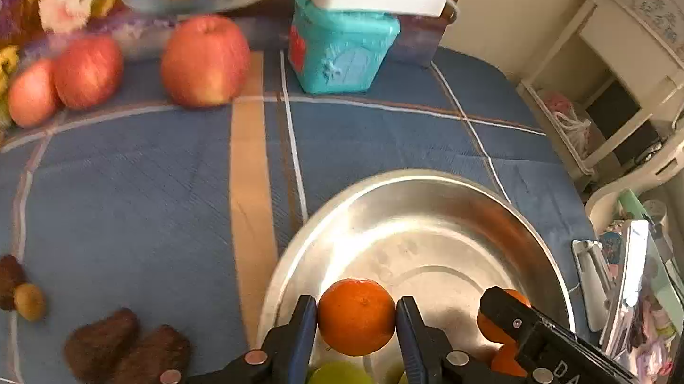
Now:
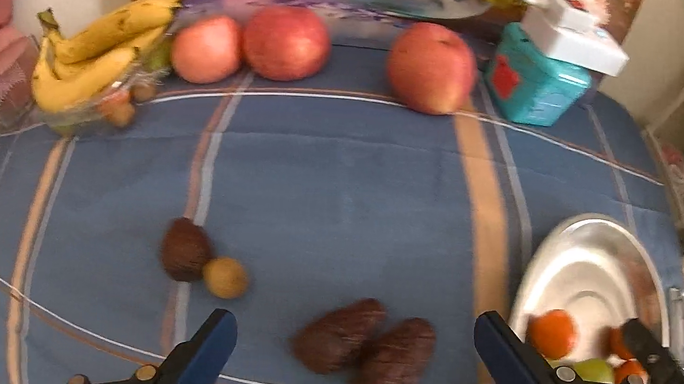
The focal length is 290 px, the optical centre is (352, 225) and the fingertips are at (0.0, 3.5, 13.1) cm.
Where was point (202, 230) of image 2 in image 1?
[21, 264]
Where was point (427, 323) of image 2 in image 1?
[175, 329]
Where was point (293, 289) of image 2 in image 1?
[74, 306]
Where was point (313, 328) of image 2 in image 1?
[72, 340]
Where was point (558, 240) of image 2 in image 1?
[346, 210]
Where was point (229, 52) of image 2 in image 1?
[46, 93]
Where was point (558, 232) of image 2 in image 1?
[339, 200]
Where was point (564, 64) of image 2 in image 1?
[354, 13]
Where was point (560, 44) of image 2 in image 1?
out of view
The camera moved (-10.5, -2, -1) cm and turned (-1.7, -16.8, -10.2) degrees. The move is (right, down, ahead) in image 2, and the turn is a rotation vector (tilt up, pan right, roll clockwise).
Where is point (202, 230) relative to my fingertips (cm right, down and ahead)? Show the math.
In image 1: (21, 264)
Lens distortion: too large to triangulate
Estimated depth ≈ 16.4 cm
Right of the camera ≈ -9.4 cm
Down from the camera ≈ 0.3 cm
Offset = (right, down, depth) - fingertips = (-9.4, 0.3, 16.4) - (0.0, 3.5, 13.1) = (-9.4, -3.2, 3.3) cm
If I closed now, would that point be between the fingertips? no
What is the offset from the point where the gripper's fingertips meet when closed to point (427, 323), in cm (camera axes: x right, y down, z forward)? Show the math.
In image 1: (175, 329)
Lens distortion: too large to triangulate
Estimated depth ≈ 15.5 cm
Right of the camera ≈ 4.3 cm
Down from the camera ≈ 5.6 cm
Offset = (right, down, depth) - fingertips = (4.3, 5.6, 15.5) - (0.0, 3.5, 13.1) = (4.3, 2.1, 2.4) cm
If I closed now, would that point be between the fingertips? no
